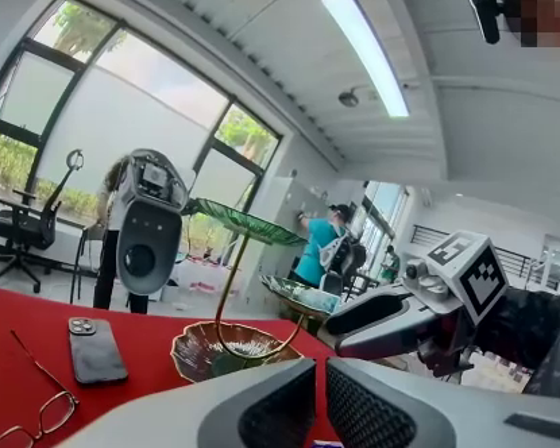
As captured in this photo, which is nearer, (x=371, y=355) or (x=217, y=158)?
(x=371, y=355)

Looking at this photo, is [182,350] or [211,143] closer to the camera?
[182,350]

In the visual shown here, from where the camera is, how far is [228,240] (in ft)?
10.22

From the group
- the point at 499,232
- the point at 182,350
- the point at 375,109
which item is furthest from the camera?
the point at 499,232

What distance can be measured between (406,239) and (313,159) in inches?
115.05

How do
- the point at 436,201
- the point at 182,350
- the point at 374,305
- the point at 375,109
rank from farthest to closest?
the point at 436,201 → the point at 375,109 → the point at 182,350 → the point at 374,305

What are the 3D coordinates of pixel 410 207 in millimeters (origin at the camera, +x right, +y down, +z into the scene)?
(3007, -481, 4185)

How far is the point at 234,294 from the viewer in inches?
103.79

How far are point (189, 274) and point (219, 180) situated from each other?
1341 mm

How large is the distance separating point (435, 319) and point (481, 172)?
3.17 metres

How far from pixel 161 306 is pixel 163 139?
1901 mm

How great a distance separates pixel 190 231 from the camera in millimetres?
2779

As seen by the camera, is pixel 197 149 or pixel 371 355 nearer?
pixel 371 355

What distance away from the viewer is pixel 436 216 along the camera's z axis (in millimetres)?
4084

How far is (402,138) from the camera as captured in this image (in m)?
2.39

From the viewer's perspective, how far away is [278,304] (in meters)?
2.91

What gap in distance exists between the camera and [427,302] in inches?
6.28

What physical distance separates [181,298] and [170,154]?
171.8 cm

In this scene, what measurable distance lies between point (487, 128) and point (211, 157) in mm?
3285

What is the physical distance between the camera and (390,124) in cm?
229.4

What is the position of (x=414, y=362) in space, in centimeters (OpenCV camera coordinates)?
(178.8, 186.8, 199.4)

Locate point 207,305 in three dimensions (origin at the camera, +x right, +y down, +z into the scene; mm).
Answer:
(-914, 963, 2365)

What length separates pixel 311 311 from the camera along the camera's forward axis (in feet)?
0.92
